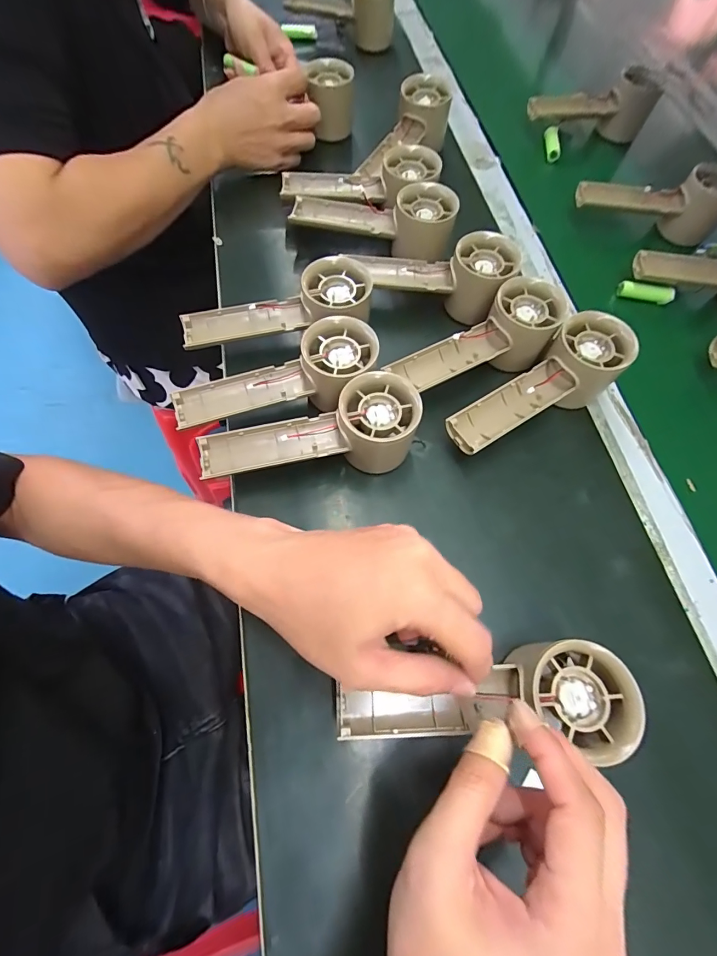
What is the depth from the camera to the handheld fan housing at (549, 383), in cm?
31.4
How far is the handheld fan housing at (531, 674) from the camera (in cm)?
21.5
